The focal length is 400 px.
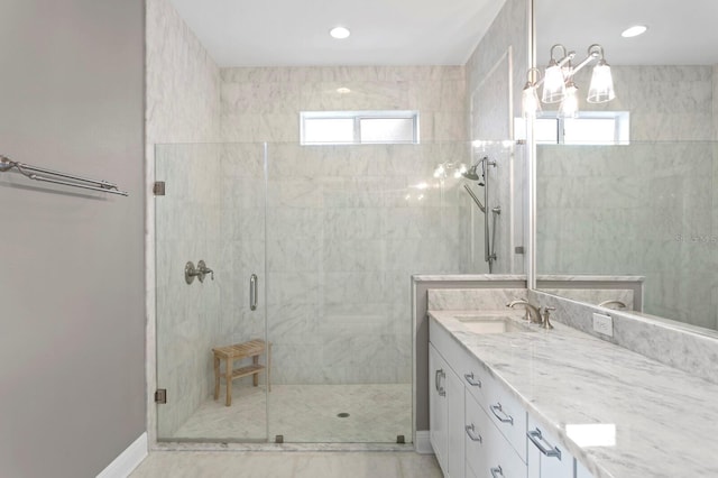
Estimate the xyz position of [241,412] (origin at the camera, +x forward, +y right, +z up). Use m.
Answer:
(2.59, -0.77, -1.14)

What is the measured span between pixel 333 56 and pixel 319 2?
804 mm

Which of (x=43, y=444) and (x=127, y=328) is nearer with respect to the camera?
(x=43, y=444)

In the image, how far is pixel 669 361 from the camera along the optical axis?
130cm

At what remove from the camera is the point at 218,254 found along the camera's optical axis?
2.65 metres

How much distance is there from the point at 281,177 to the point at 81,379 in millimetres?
1566

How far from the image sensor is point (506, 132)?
2.66m

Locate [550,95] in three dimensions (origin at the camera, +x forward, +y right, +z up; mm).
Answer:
(1951, 944, 706)

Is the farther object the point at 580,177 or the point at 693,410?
the point at 580,177

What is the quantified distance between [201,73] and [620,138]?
120 inches

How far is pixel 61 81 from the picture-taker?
67.0 inches

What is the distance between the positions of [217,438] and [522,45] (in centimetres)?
305

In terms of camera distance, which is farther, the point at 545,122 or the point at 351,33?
the point at 351,33

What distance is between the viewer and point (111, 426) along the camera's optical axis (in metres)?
2.05

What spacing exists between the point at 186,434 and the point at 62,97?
2020 mm

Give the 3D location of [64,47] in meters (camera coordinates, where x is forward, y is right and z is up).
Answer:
(1.72, -1.28, 0.83)

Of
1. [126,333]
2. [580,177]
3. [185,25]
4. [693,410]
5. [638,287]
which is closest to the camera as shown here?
[693,410]

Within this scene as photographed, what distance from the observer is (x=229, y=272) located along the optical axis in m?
2.65

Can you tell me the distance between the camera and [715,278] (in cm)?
120

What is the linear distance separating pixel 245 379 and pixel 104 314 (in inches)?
39.5

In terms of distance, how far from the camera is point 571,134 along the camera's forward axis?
1884mm

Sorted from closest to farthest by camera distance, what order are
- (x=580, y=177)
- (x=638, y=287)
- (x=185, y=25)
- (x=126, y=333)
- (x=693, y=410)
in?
1. (x=693, y=410)
2. (x=638, y=287)
3. (x=580, y=177)
4. (x=126, y=333)
5. (x=185, y=25)

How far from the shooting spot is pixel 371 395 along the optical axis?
8.77 feet
